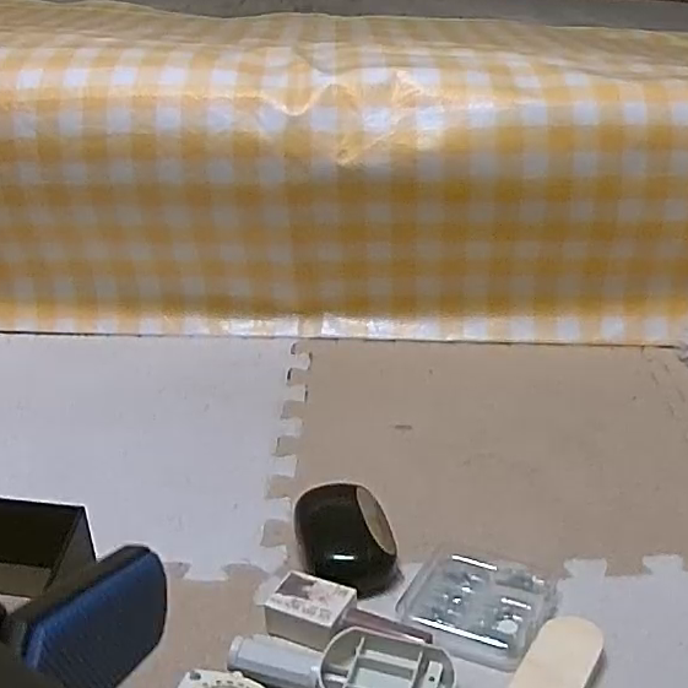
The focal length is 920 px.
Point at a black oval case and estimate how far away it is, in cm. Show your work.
Position in the image: (344, 535)
Edges: (295, 543), (393, 538)
Span in the image = sqrt((393 - 295)**2 + (543 - 538)**2) = 98 px
Actual span ~ 5.4 cm
Depth = focal length * actual span / span in the image = 920 * 5.4 / 98 = 50.7 cm
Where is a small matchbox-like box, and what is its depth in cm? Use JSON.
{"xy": [305, 597], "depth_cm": 45.3}
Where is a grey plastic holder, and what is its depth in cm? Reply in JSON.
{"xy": [386, 682], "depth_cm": 41.1}
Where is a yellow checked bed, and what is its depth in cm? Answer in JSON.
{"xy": [287, 188], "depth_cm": 67.7}
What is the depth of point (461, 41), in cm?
82.4
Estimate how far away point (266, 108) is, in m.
0.655
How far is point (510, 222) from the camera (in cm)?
71.5
